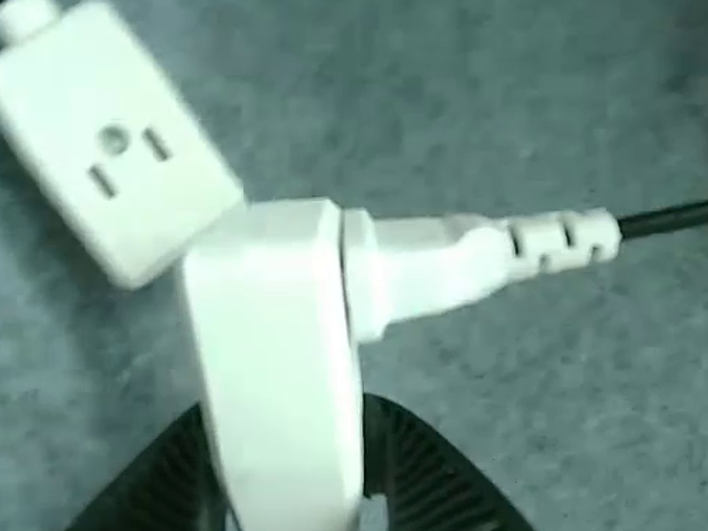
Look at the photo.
Work out how far the rounded white plastic socket block at [272, 322] is from the camera's viewpoint. (Unit: m)

0.092 m

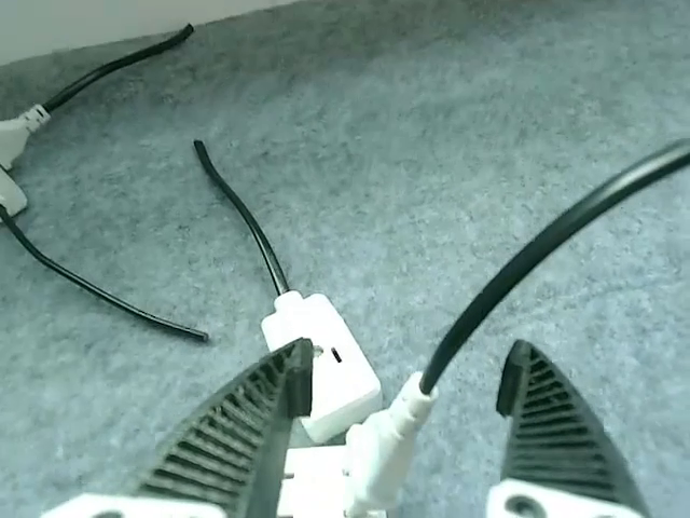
Work out how far the point at [152, 119] is from the camera's viewpoint. (Unit: m)

0.291 m

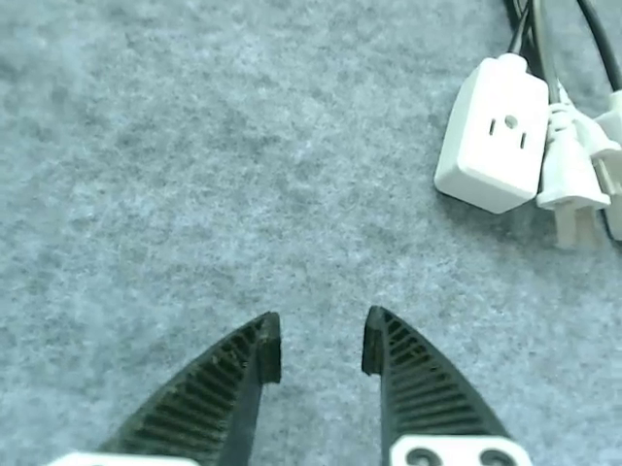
Work out how far the point at [307, 26] is from the camera's viewpoint. (Unit: m)

0.159 m

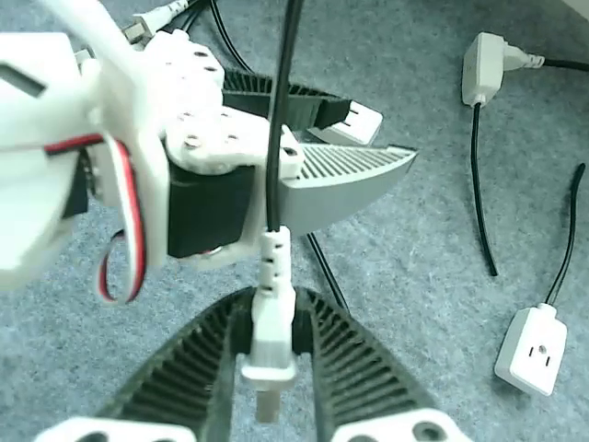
Work out how far the point at [96, 164] is from the camera's viewpoint. (Unit: m)

0.104 m

